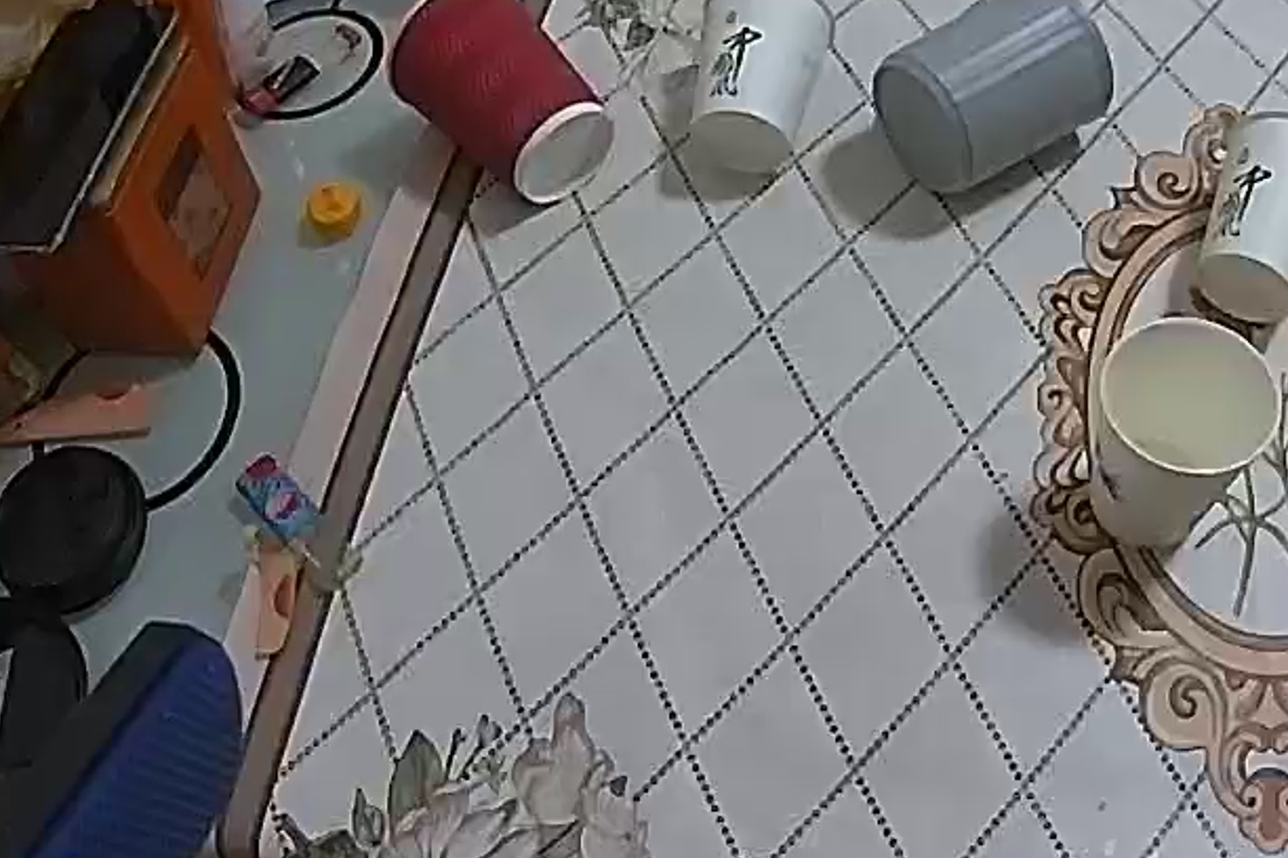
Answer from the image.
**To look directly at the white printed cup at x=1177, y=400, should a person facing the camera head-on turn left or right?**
left

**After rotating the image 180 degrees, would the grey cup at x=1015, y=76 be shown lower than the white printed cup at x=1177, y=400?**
yes

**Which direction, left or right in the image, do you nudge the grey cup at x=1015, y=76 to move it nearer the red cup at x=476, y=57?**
left

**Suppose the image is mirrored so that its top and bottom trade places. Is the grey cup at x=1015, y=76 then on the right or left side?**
right

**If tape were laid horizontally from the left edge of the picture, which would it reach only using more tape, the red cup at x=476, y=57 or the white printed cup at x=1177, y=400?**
the white printed cup

